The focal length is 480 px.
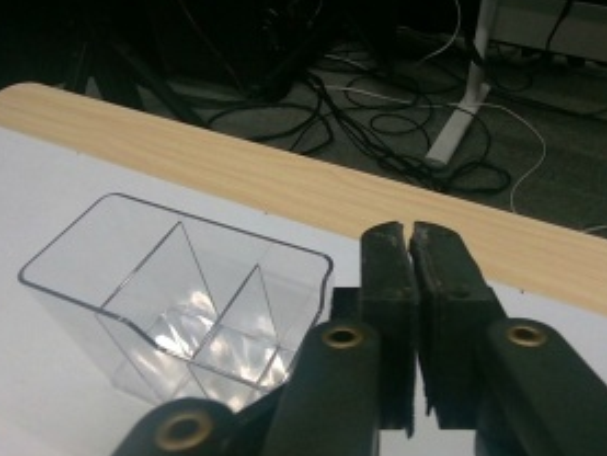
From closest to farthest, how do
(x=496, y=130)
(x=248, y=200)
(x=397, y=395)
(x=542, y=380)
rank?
(x=542, y=380)
(x=397, y=395)
(x=248, y=200)
(x=496, y=130)

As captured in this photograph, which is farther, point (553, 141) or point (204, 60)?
point (204, 60)

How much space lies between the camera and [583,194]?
4.167ft

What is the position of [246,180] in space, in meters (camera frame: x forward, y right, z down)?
(0.447, -0.050, -0.043)

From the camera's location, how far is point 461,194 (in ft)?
4.300

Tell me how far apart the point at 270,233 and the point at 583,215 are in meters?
1.158

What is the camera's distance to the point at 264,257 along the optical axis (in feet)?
0.768

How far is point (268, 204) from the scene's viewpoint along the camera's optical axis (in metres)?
0.422

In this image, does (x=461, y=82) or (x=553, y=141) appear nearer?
(x=553, y=141)

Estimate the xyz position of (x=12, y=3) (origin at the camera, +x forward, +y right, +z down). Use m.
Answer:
(1.248, -0.694, -0.541)

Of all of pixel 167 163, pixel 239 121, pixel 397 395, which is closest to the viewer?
pixel 397 395

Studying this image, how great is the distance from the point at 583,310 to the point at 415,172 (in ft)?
3.710

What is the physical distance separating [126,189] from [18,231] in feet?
0.270

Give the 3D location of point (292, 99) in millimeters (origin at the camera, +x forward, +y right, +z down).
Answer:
(1712, -33, -454)

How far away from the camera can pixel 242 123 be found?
1.627 m

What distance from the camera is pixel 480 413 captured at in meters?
0.072

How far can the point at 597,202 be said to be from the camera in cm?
124.4

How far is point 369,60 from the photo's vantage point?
187.6 cm

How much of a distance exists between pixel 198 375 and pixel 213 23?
1469 millimetres

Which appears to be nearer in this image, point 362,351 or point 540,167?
point 362,351

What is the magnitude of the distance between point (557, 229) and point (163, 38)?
1.481 metres

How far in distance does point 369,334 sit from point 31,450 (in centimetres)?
27.5

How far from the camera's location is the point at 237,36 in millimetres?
1516
